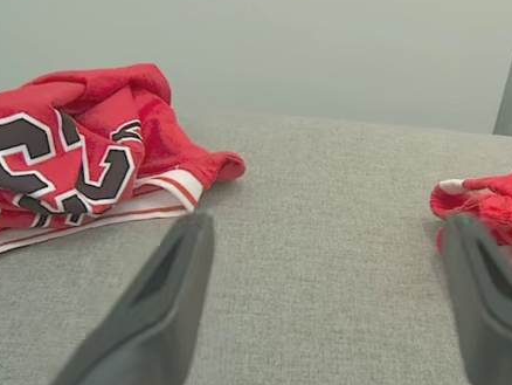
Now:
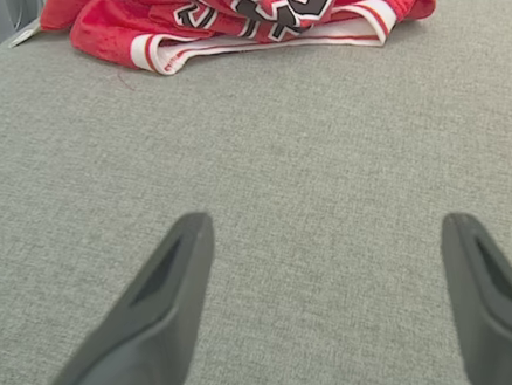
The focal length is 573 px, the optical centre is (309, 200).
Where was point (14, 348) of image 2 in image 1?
out of view
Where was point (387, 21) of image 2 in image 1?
[193, 191]
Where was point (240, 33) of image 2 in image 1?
[31, 224]
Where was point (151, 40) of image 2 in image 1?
out of view
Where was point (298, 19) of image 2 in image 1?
[91, 205]
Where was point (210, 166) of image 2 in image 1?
out of view
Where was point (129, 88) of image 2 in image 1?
out of view
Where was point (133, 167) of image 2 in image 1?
out of view
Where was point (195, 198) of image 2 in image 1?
out of view
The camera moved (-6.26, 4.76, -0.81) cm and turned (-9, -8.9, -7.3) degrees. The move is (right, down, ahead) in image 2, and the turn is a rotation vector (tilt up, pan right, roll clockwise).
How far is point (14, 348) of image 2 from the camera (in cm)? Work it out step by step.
Match in image 1: out of view, so can't triangulate
Depth by eye: about 21.7 cm
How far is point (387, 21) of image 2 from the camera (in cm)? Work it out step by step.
Match in image 1: (193, 191)
Lens distortion: small
Without the rotation = (193, 191) rotated by (9, 8.9, 7.3) degrees = (290, 92)
Parallax in x = 290 - 387 = -97 px
Pixels from centre = 290 - 309 = -19 px
Depth = (focal length * move right - pixels from centre * move ahead) / parallax = (573 * (-6.26) - (-19) * (-0.81)) / (-97) = (-3586.98 - 15.39) / (-97) = -3602.37 / (-97) = 37.1 cm
